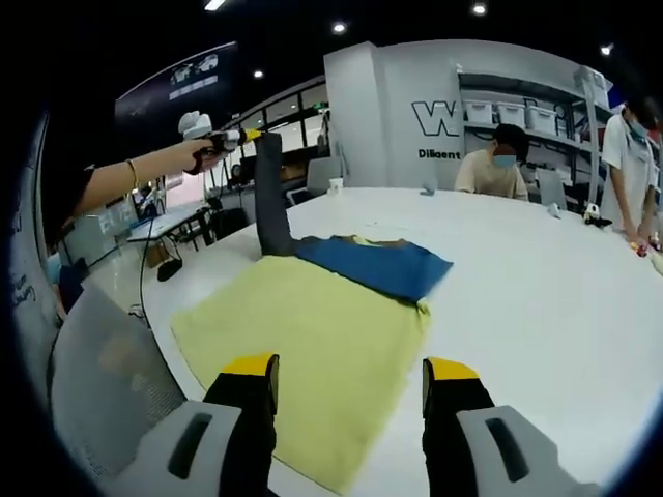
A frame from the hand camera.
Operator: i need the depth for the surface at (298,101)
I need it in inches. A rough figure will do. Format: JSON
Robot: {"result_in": 130}
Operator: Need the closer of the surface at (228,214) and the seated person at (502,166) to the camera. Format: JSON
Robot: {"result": "seated person at (502,166)"}
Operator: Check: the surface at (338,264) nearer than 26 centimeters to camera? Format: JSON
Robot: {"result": false}
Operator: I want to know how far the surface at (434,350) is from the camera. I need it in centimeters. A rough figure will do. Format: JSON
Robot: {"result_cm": 22}
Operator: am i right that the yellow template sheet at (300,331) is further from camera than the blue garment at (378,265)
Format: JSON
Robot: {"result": false}
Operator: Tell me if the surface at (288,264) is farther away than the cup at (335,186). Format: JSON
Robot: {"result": false}
